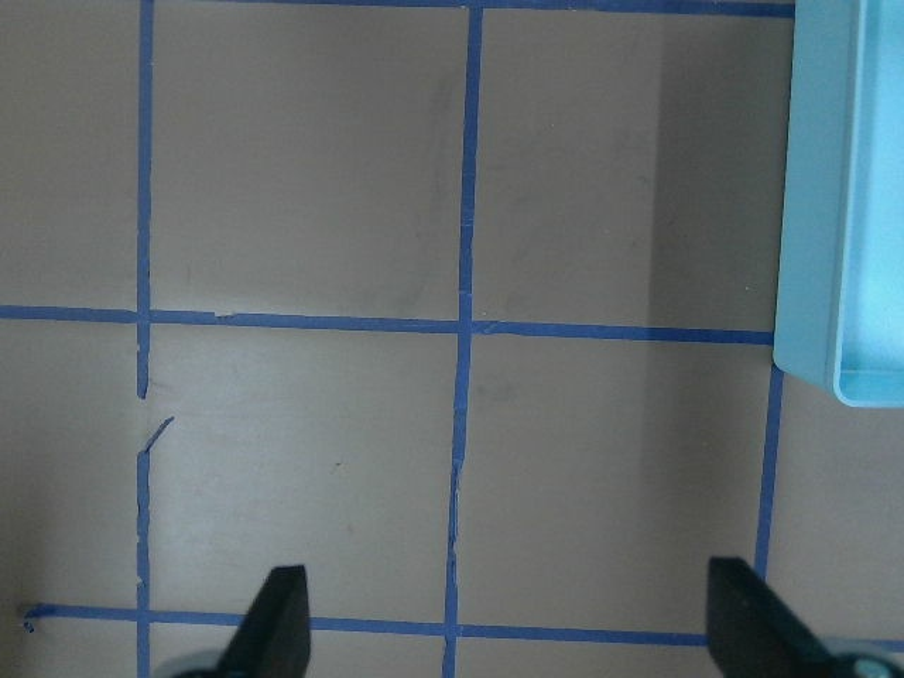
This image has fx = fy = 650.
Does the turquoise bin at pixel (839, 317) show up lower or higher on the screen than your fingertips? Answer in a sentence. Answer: The turquoise bin at pixel (839, 317) is higher in the 2D image.
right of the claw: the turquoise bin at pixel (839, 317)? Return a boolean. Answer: true
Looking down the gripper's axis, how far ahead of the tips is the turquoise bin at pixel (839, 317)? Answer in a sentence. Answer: The approach depth from the fingertips to the turquoise bin at pixel (839, 317) is about 23.9 cm.
